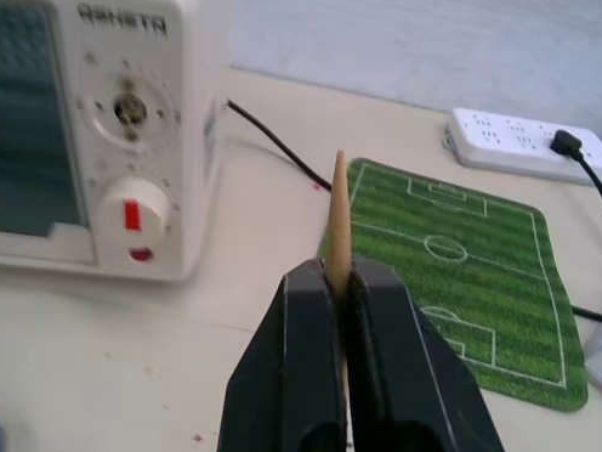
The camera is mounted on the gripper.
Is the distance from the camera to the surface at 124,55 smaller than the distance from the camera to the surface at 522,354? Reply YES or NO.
YES
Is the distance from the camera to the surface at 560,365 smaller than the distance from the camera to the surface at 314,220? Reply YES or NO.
YES
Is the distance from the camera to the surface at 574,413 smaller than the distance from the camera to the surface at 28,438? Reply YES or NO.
NO
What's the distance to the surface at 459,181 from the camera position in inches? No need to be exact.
20 inches
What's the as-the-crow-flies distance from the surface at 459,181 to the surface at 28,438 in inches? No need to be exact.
17 inches
